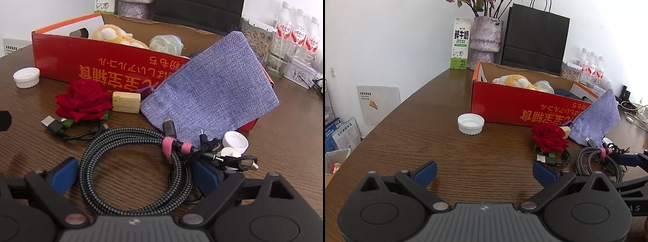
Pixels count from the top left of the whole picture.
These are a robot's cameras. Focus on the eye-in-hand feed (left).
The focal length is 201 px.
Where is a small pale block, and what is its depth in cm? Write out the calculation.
Pixel: (126, 102)
Endpoints: (112, 101), (140, 103)
Apparent size = √((140 − 112)² + (103 − 101)²) = 28 px
True size ≈ 3.2 cm
Distance from the camera = focal length × true size / apparent size = 201 × 3.2 / 28 = 23.0 cm
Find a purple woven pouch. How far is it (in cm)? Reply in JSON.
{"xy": [209, 91], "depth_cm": 21.3}
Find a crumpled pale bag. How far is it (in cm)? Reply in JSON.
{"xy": [167, 43], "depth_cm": 32.4}
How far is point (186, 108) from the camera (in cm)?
22.5
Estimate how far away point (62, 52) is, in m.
0.25
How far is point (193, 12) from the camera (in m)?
0.52
